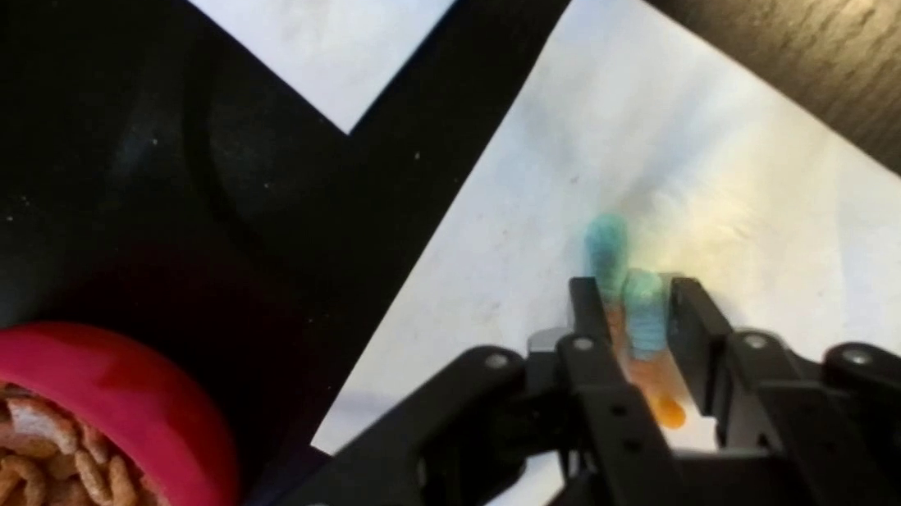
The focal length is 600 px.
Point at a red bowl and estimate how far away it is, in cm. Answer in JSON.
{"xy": [82, 365], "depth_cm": 16.0}
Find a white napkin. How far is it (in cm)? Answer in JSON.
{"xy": [333, 11], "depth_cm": 15.8}
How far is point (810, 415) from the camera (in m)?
0.096
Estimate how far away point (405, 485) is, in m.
0.087
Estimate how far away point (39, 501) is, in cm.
19.4
